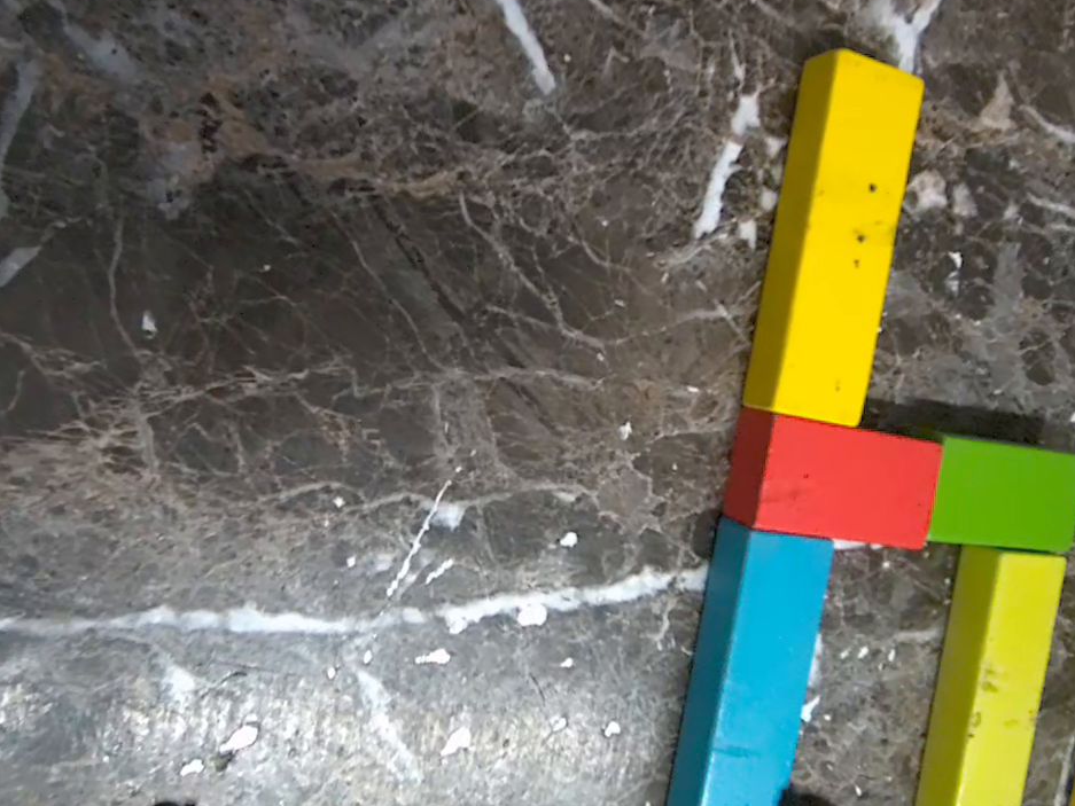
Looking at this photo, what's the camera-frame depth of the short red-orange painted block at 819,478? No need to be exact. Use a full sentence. Relative to the camera, the short red-orange painted block at 819,478 sits at a depth of 21 cm.
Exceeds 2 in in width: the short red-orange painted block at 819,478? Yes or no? No.
